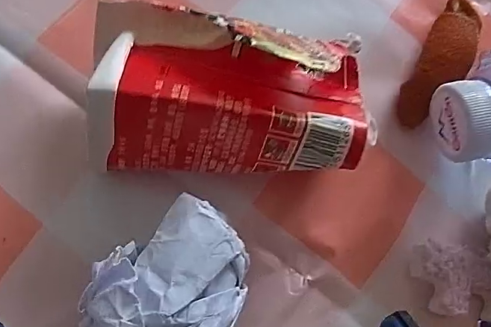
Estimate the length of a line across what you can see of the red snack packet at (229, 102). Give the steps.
Actual size ≈ 5.2 cm
Edge pixels: (228, 172), (231, 18)
Apparent size = √((231 - 228)² + (172 - 18)²) = 154 px
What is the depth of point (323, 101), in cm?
14.5
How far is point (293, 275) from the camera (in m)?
0.171
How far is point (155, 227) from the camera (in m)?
0.172
